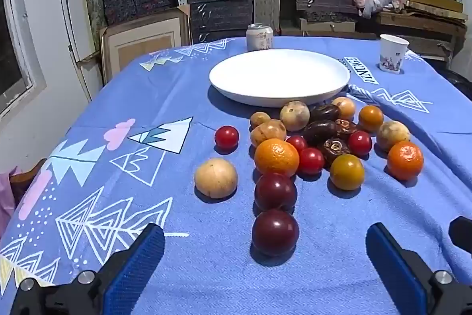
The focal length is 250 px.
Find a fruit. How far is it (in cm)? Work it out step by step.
Location: (308, 150)
Edges: (310, 175), (313, 148)
Span in the image = √((313 - 310)² + (175 - 148)²) = 27 px
Real span ≈ 3.0 cm
Depth = focal length · real span / span in the image = 250 · 3.0 / 27 = 27.8 cm
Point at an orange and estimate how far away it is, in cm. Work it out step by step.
Location: (277, 157)
Edges: (254, 154), (299, 160)
Span in the image = √((299 - 254)² + (160 - 154)²) = 45 px
Real span ≈ 4.6 cm
Depth = focal length · real span / span in the image = 250 · 4.6 / 45 = 25.6 cm
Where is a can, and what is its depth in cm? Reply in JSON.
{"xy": [259, 38], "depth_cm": 51.4}
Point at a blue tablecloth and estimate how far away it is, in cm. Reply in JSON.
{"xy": [229, 314], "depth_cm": 16.1}
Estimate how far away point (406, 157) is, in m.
0.24
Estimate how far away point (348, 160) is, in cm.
24.0
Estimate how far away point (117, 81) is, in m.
0.53
